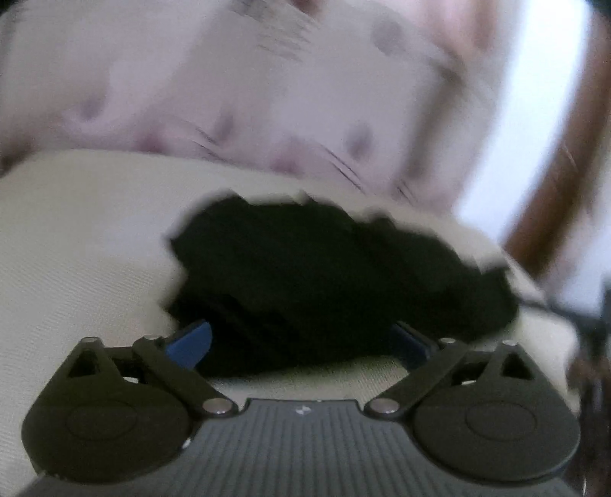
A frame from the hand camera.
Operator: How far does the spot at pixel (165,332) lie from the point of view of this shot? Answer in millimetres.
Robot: About 205 mm.
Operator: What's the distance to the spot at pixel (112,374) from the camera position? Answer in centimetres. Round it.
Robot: Close to 6 cm.
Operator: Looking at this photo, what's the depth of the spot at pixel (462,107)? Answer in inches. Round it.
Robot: Somewhere near 19 in.
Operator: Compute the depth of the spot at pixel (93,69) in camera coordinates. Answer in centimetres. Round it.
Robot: Its depth is about 30 cm.
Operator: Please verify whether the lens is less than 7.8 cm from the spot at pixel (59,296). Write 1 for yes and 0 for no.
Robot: 0
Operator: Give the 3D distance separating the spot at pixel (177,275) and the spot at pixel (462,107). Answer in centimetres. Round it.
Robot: My estimate is 61 cm.
